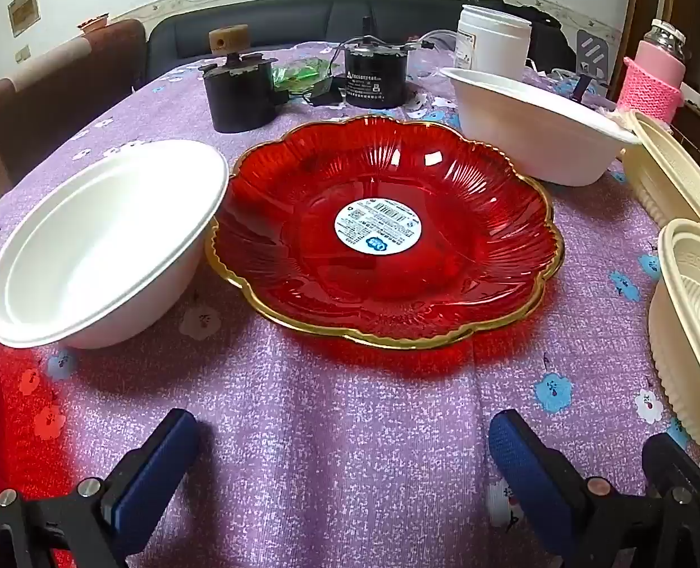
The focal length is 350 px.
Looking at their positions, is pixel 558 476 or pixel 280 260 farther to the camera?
pixel 280 260

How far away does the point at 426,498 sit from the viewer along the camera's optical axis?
0.090 m

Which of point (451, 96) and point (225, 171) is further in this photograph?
point (451, 96)

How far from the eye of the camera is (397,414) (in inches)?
4.29

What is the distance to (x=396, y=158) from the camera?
200mm

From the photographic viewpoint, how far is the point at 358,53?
0.842ft

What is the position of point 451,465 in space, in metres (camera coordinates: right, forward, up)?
(0.033, 0.097, -0.058)

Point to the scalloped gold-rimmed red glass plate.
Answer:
(385,231)

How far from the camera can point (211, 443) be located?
3.96 inches

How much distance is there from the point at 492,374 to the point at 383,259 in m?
0.069

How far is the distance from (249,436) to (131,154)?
16.2 cm

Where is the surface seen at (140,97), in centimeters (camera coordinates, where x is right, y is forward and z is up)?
(-28.6, 36.3, 26.5)

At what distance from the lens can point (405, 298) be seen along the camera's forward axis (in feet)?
0.459

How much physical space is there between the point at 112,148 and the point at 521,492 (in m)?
0.383

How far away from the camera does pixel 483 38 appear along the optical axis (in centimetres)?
27.7

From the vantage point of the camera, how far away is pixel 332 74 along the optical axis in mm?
289

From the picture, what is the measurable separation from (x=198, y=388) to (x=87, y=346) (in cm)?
5.1

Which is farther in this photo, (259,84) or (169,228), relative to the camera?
(259,84)
